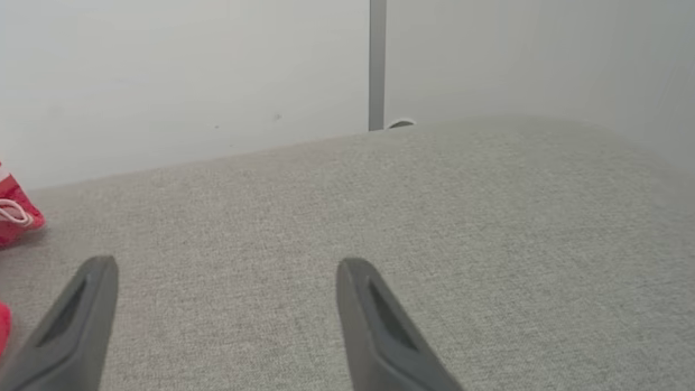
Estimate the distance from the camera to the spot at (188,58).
530 millimeters.
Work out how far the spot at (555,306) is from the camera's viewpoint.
257 millimeters.
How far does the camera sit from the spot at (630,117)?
781 millimeters.
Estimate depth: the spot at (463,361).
225 millimeters.
